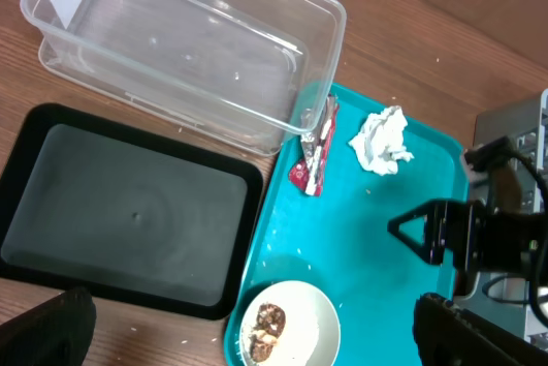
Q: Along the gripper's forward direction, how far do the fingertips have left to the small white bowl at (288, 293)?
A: It's 9.4in.
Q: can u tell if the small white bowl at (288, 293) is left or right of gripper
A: I'm going with right.
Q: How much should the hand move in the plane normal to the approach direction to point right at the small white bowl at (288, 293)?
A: Move 1.6in right and 8.8in down.
